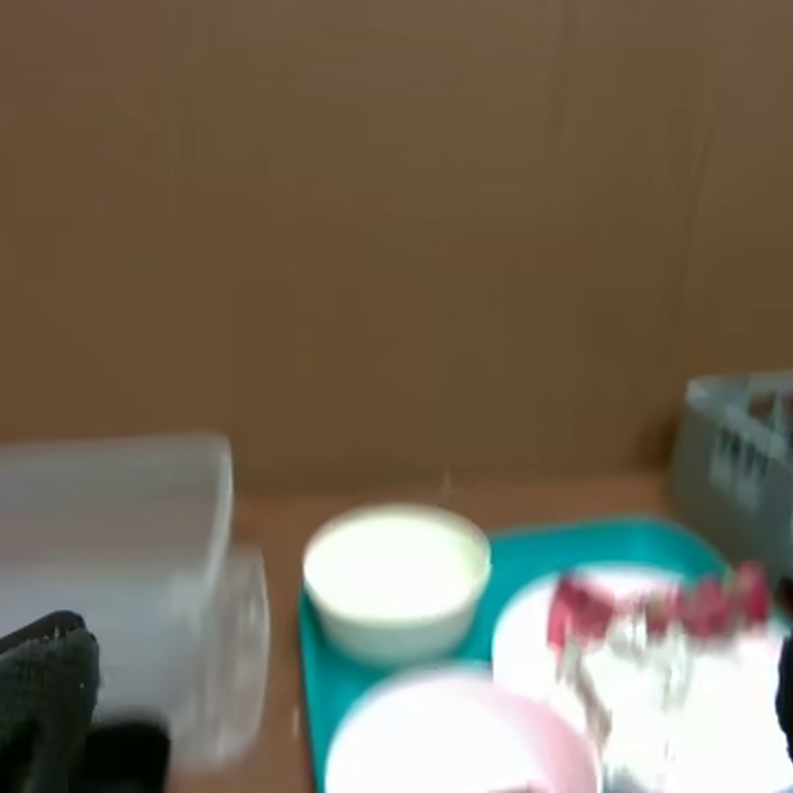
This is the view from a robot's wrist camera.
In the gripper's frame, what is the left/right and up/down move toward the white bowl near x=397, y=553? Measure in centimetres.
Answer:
3.0 centimetres to the left / 23.9 centimetres down
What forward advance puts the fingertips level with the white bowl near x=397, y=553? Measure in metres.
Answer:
0.322 metres
